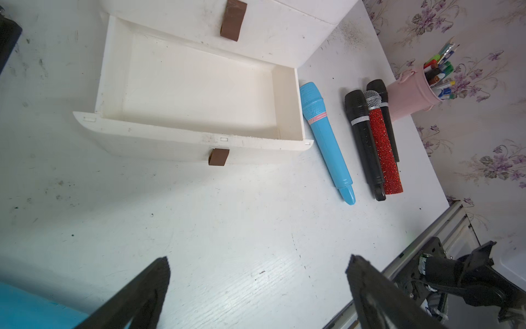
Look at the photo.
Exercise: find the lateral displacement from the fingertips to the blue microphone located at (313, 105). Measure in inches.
3.9 right

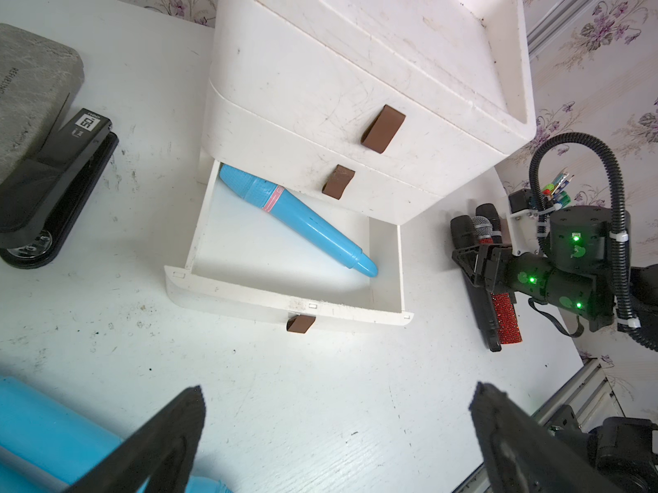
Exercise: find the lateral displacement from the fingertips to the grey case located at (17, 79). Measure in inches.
11.9 left

